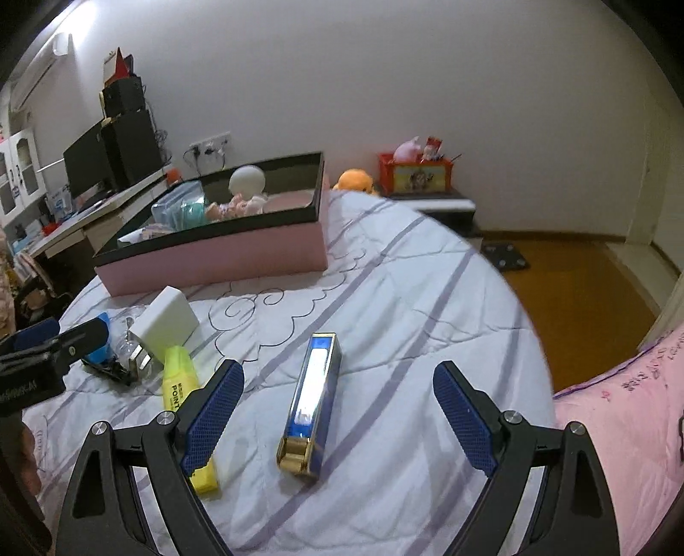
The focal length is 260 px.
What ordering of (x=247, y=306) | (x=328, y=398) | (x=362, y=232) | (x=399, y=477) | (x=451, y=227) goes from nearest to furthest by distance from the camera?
(x=399, y=477) < (x=328, y=398) < (x=247, y=306) < (x=362, y=232) < (x=451, y=227)

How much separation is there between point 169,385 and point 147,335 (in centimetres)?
4.0

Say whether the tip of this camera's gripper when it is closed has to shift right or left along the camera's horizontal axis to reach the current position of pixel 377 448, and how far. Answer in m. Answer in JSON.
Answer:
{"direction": "right", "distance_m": 0.018}

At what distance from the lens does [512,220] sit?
1410 millimetres

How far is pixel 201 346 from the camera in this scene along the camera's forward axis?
0.566 feet

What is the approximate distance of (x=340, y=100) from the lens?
1.00 m

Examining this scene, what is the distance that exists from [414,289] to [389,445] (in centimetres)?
11.5

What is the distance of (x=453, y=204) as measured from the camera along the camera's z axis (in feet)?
3.32

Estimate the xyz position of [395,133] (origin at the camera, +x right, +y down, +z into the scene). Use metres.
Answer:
(0.290, -0.790, 1.111)

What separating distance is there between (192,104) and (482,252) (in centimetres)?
180.7

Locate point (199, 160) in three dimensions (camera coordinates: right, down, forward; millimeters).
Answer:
(-726, -703, 1126)

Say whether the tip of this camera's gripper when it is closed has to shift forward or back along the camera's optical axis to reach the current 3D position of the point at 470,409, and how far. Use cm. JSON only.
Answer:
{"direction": "back", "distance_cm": 5.4}

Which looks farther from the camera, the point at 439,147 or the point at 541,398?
the point at 439,147

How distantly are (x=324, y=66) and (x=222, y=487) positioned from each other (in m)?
1.39

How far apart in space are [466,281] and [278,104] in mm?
1258

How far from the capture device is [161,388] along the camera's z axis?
0.14m

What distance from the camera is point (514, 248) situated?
139.1 centimetres

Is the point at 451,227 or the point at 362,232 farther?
the point at 451,227

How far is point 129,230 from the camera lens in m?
0.28

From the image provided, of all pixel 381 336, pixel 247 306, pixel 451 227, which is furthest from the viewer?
pixel 451 227

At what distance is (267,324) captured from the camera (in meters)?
0.18

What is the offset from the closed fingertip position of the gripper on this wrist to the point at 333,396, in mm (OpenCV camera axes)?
(-3, 18, 3)

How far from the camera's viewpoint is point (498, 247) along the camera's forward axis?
141.0cm

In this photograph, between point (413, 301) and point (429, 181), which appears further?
point (429, 181)

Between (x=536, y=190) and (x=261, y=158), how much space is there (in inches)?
66.14

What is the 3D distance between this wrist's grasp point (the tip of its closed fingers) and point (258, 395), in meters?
0.05

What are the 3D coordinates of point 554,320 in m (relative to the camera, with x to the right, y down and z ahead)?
(1.059, 0.133, 0.950)
